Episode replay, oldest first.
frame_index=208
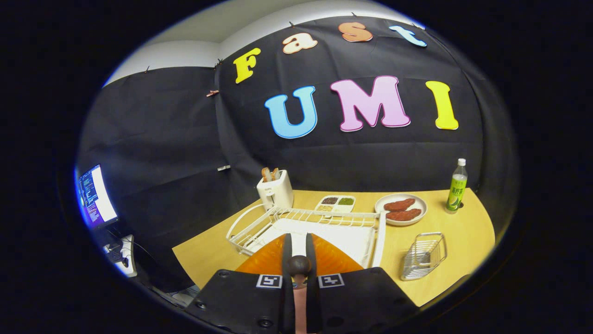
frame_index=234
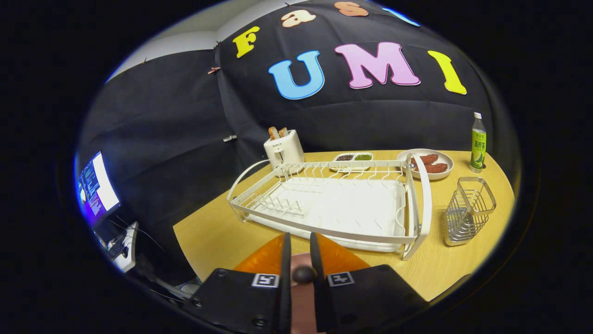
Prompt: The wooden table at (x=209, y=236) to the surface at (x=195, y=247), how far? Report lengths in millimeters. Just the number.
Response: 60

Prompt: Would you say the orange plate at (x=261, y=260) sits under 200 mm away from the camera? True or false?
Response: True

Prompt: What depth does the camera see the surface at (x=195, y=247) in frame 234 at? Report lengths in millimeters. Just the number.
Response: 291

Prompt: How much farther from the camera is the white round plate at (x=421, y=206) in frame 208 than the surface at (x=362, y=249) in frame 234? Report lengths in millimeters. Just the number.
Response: 198

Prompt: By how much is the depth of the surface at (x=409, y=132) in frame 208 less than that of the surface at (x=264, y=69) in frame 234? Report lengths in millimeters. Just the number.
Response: 125

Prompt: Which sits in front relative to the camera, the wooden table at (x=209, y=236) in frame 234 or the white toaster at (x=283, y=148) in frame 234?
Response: wooden table

